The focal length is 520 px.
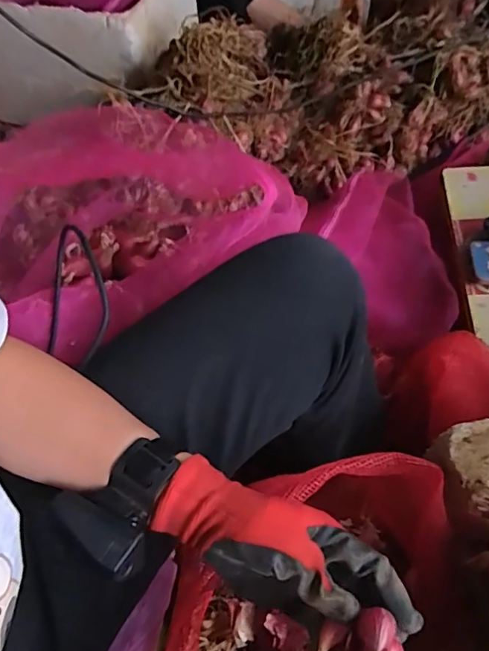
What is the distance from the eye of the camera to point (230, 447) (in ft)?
1.418

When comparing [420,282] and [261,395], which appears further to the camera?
[420,282]

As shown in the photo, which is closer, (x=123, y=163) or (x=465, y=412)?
(x=465, y=412)

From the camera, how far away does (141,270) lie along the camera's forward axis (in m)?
0.621

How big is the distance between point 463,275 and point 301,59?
536mm

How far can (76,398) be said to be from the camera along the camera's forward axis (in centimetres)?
37.0

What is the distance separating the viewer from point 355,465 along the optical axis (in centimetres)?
44.3

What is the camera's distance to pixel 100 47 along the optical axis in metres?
1.232

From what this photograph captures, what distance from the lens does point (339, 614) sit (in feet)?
0.990

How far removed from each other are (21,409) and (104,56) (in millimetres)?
1103

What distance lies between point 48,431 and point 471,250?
69.2 cm

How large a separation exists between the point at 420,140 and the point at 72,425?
901mm

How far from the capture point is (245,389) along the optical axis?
1.378 feet

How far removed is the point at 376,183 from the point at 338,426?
539mm

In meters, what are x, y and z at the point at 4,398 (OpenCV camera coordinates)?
(-0.163, 0.054, 0.351)

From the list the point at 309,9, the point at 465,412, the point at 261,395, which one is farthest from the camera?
the point at 309,9

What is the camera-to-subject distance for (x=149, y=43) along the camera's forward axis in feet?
4.061

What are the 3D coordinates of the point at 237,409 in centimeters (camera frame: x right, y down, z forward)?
(-0.6, 7.4, 42.4)

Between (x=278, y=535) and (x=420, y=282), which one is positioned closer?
(x=278, y=535)

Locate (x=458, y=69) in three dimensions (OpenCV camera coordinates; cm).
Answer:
(37.4, -43.0, 97.3)

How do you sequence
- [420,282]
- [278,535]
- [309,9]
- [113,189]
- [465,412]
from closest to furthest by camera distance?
[278,535]
[465,412]
[420,282]
[113,189]
[309,9]

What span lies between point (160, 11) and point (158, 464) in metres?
1.215

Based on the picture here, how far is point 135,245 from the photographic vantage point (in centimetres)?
64.4
